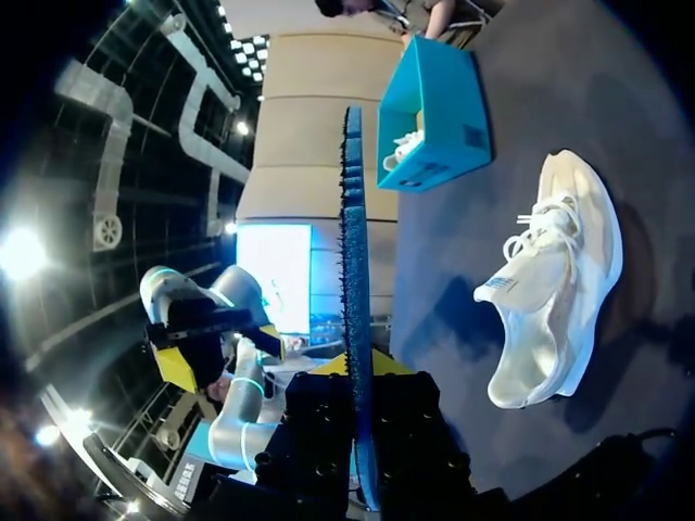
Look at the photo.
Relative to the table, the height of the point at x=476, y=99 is 2.2 centimeters.
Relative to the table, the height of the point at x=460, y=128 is 7.2 centimeters.
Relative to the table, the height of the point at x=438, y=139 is 11.7 centimeters.
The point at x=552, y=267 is 11.2 centimeters above the table.
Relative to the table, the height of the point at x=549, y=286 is 12.4 centimeters.
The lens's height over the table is 28.3 centimeters.
